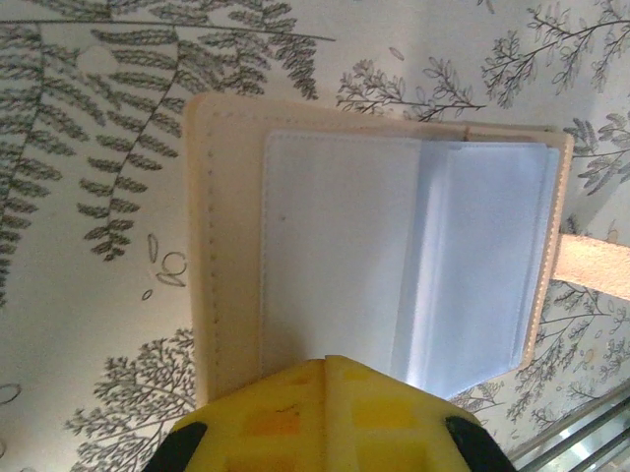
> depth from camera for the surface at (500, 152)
0.131 m
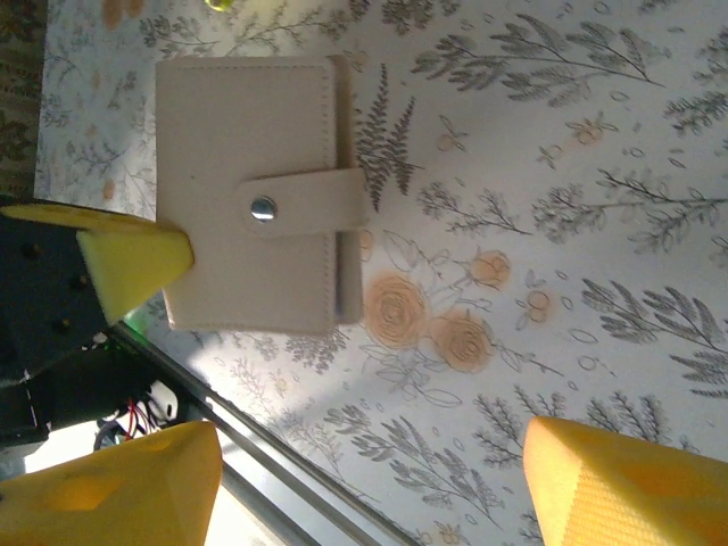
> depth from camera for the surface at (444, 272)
0.221 m
